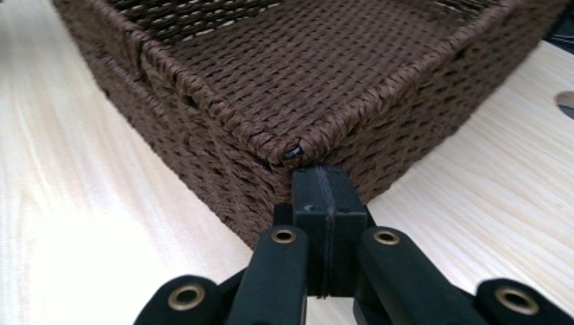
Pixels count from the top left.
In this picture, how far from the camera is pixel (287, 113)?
26.1cm
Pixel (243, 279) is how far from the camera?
5.8cm
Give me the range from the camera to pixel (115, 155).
24.1cm
